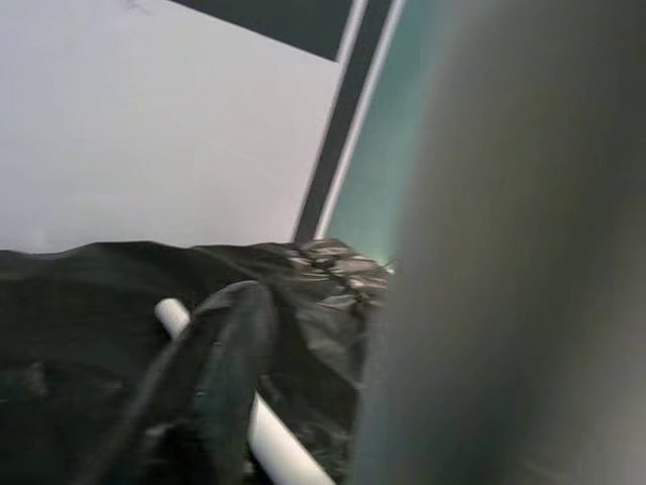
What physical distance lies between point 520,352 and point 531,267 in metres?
0.023

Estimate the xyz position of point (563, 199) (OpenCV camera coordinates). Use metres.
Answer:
(0.057, -0.011, 0.099)

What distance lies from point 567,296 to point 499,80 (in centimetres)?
9.3

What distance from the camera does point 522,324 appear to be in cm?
7.2

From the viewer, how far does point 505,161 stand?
4.88 inches

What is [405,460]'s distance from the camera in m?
0.062

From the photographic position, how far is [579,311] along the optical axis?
0.067 meters

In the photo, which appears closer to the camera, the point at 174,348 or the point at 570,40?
the point at 174,348

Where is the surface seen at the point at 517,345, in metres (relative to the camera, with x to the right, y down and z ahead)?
(0.032, 0.017, 0.069)

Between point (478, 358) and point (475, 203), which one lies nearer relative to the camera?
point (478, 358)

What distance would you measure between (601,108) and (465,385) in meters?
0.076

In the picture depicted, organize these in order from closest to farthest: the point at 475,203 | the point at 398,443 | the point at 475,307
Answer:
the point at 398,443 → the point at 475,307 → the point at 475,203

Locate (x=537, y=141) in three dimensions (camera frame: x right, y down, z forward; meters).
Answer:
(0.059, -0.028, 0.114)

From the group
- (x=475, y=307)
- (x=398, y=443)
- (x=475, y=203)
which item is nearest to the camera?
(x=398, y=443)

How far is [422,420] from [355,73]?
2.015ft

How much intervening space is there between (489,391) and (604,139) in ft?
0.237

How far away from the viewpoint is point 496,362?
2.69 inches

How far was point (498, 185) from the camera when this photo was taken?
0.125 meters

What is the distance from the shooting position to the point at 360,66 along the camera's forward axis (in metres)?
0.609

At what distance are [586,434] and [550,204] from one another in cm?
6.1

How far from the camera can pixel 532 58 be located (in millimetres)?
121

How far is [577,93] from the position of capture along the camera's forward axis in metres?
0.103

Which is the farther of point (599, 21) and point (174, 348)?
point (599, 21)
